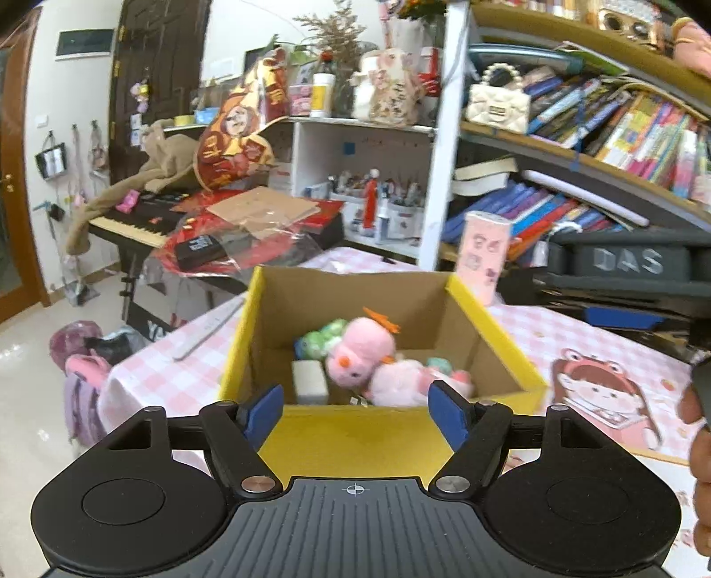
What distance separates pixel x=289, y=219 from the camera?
Roughly 711 millimeters from the viewpoint.
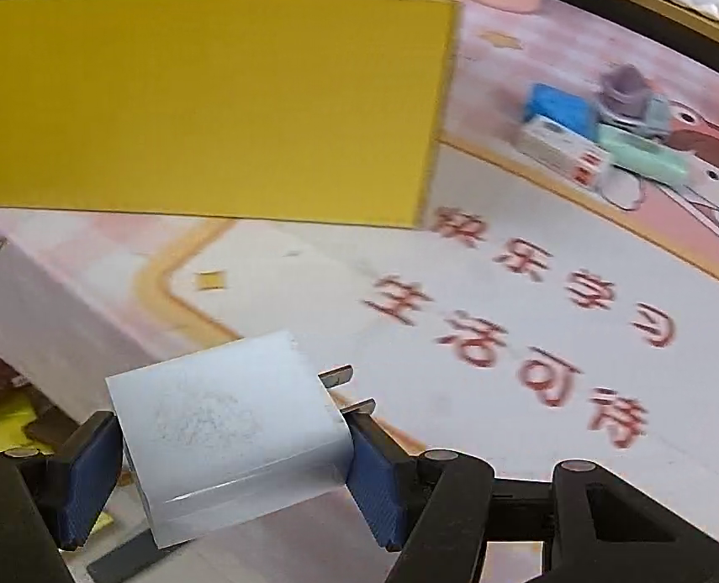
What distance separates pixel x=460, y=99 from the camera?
Roughly 414 millimeters from the viewpoint.
